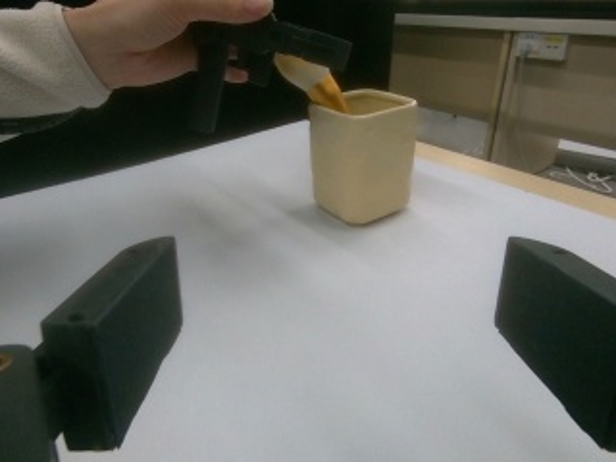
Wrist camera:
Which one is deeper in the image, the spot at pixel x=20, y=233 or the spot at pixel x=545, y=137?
The spot at pixel x=545, y=137.
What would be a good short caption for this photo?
A hand uses a black tool to hold an item over a cream container on a white table.
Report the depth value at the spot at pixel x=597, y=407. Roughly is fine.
Approx. 0.08 metres.
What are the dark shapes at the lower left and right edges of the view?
They look like the jaws of the gripper that the camera is mounted on.
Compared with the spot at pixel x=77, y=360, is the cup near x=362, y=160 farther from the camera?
Yep.
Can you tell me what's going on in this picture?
A person's hand holds a black gripper-like tool with a white and orange item at the opening of a cream-coloured square container on a white table, while two dark gripper jaws frame the foreground.
